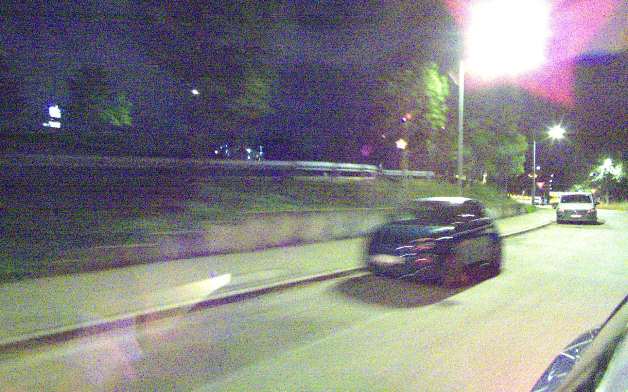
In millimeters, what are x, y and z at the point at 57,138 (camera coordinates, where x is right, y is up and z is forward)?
(-11293, 2294, 14510)

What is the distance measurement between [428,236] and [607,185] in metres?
71.7

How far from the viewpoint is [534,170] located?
121 feet

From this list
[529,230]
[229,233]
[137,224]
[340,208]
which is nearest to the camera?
[137,224]

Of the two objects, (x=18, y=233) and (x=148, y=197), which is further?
(x=148, y=197)

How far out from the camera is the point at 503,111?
22.7 metres

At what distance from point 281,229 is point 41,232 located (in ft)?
16.3

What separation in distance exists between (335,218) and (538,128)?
1488 inches

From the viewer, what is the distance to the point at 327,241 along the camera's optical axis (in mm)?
9267

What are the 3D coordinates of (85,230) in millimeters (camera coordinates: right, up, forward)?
(-4416, -727, 6397)

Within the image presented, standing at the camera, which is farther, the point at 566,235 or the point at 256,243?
the point at 566,235

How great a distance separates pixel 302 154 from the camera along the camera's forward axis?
3084 inches

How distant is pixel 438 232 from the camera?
5445mm

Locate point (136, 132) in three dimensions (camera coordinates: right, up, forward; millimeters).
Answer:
(-9501, 3175, 17855)

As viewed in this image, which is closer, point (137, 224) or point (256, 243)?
point (137, 224)

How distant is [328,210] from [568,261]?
5.96 meters

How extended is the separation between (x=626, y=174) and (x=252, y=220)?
6954 centimetres

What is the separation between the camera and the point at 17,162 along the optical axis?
26.8 feet

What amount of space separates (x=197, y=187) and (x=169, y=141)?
35.5 ft

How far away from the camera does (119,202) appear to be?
771 cm

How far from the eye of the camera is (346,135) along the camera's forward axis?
69.6 metres

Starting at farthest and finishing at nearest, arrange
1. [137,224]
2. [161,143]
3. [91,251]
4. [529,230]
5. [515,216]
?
[515,216]
[161,143]
[529,230]
[137,224]
[91,251]

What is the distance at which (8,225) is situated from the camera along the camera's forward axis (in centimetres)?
623
